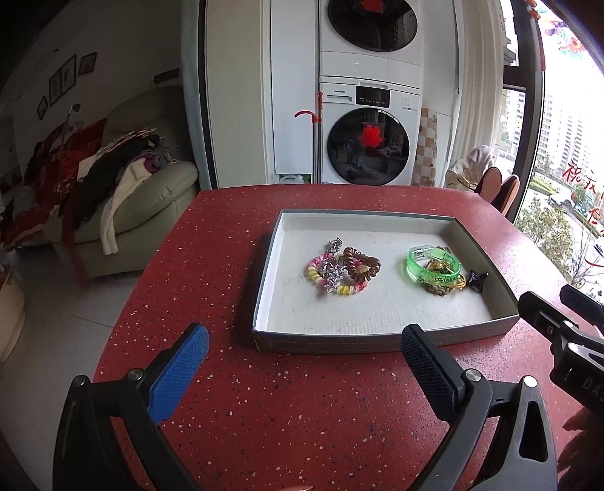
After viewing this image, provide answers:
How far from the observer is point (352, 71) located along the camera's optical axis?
922mm

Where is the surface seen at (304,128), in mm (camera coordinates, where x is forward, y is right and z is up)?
(1176, -3, 734)

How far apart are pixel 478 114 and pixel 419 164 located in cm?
53.9

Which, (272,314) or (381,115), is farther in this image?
(381,115)

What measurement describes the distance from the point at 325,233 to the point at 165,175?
0.843 meters

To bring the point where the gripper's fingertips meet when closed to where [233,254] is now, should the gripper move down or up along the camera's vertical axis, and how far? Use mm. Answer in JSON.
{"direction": "up", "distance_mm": 40}

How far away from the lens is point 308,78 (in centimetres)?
98.6

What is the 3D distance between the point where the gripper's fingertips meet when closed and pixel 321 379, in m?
0.083

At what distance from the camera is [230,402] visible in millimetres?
158

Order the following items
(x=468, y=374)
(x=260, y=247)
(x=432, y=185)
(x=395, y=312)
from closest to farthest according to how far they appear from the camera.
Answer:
(x=468, y=374)
(x=395, y=312)
(x=260, y=247)
(x=432, y=185)

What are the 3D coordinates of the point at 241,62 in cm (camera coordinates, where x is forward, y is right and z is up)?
(70.4, -27.0, 83.1)

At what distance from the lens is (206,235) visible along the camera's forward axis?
14.02 inches

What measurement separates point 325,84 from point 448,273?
118.6 centimetres

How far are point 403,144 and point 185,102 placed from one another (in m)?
1.197

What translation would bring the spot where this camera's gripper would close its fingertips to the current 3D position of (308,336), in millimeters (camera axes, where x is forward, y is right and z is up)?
(42, 3, -25)

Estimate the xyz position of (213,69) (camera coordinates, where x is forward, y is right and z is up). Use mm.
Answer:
(713, -401, 827)

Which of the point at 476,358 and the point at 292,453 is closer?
the point at 292,453

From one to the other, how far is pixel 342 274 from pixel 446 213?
31.8 centimetres

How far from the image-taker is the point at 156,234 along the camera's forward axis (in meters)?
0.837

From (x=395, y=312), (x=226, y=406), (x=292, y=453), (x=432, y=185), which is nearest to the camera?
(x=292, y=453)

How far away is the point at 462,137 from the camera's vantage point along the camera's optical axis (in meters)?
0.969

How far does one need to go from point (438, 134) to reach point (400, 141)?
1.217 ft

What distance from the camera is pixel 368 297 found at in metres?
0.242

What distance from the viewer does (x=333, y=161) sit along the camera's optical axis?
1.257 metres

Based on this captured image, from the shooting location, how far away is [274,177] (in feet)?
4.355

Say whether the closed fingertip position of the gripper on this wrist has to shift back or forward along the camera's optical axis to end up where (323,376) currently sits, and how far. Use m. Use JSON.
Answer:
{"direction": "forward", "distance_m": 0.048}

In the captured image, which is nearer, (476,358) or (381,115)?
(476,358)
